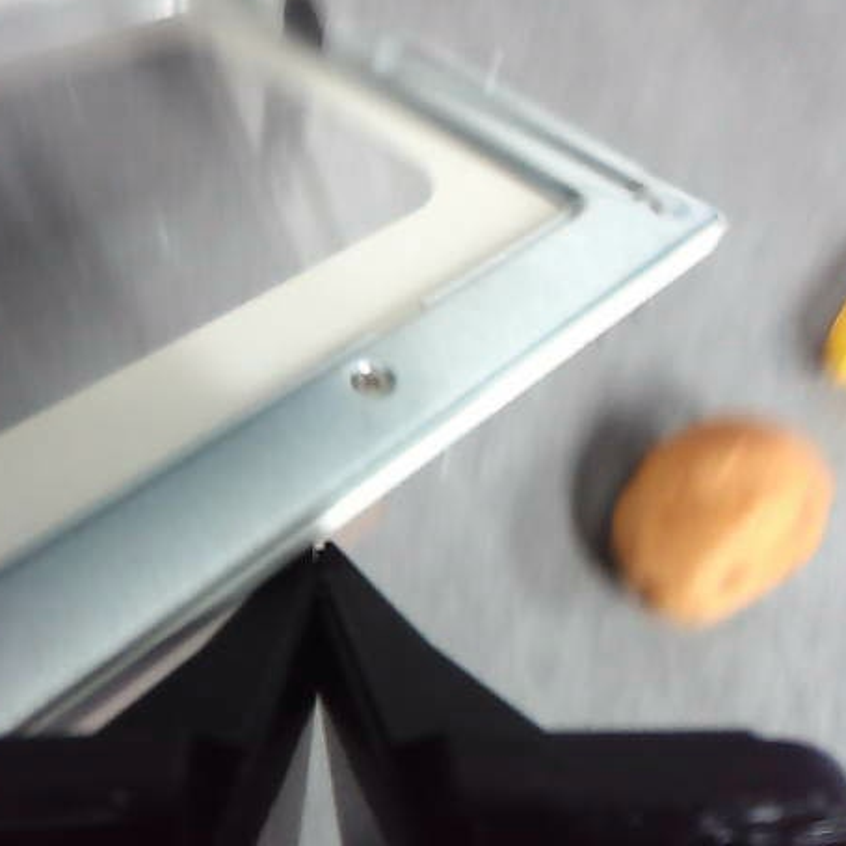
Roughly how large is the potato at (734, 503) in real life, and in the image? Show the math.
True span ≈ 7.9 cm
Edge pixels: (623, 578), (815, 450)
Apparent span = √((815 − 623)² + (578 − 450)²) = 231 px
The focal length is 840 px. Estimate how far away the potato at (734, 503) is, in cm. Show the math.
Depth = focal length × true span / apparent span = 840 × 7.9 / 231 = 28.7 cm
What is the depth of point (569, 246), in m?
0.16
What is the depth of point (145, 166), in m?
0.25
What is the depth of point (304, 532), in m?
0.12
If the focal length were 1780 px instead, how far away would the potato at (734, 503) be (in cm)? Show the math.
Depth = focal length × true span / apparent span = 1780 × 7.9 / 231 = 60.9 cm
